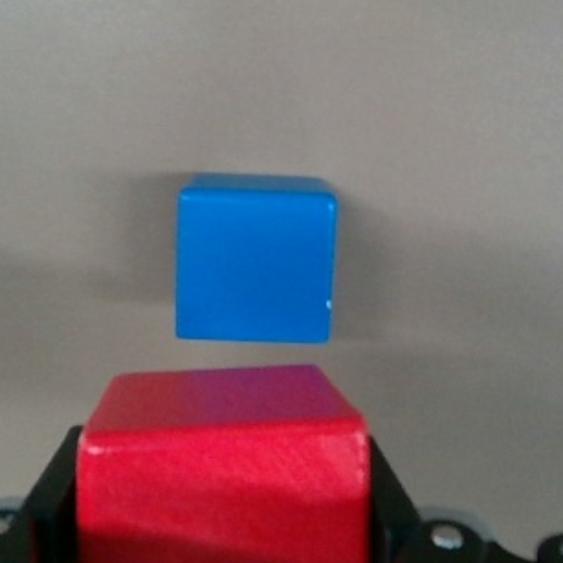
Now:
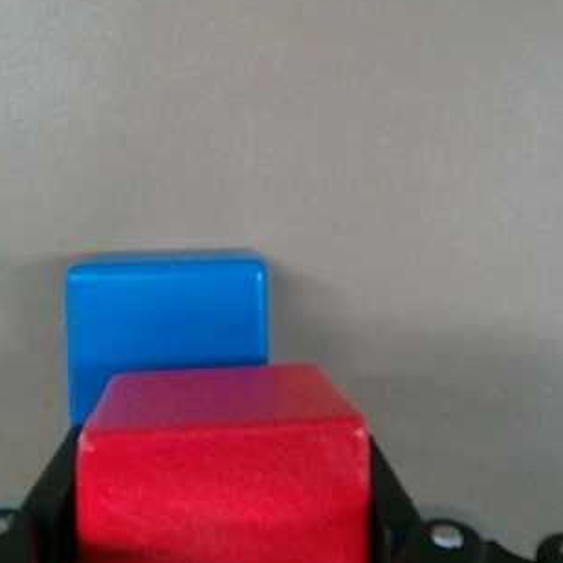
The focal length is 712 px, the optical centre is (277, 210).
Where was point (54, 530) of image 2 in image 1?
on the gripper
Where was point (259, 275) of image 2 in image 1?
[331, 206]
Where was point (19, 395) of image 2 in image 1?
[124, 282]
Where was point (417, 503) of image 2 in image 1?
on the gripper
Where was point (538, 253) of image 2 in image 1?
out of view
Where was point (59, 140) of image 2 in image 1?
[166, 76]
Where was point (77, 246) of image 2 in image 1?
[177, 166]
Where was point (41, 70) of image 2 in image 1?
[154, 15]
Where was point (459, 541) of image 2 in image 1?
on the gripper
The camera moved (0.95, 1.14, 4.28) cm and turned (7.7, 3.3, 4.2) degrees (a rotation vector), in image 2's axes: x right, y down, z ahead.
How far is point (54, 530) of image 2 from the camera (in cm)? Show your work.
In image 1: it moves with the camera, so can't triangulate
Estimated depth: about 12.5 cm
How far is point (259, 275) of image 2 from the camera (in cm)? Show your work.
In image 1: (331, 206)
Lens distortion: small
Without the rotation = (331, 206) rotated by (-7.7, -3.3, -4.2) degrees = (293, 300)
Disparity in x = 293 - 259 = 34 px
Pixels from centre = 293 - 277 = 16 px
Depth = (focal length * move right - pixels from centre * move ahead) / disparity = (712 * 0.95 - 16 * 4.28) / 34 = (676.4 - 68.48) / 34 = 607.92 / 34 = 17.9 cm
